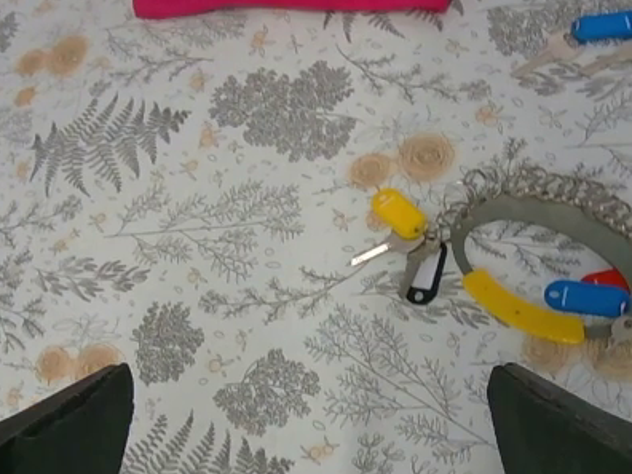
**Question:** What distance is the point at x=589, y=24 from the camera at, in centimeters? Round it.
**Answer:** 45

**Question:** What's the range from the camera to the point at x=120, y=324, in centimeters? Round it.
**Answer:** 47

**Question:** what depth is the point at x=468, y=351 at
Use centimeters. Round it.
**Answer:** 39

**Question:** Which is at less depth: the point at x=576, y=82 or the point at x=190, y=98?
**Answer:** point at x=576, y=82

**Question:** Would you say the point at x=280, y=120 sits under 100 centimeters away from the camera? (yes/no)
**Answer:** Yes

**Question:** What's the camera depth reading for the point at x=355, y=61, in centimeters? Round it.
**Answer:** 50

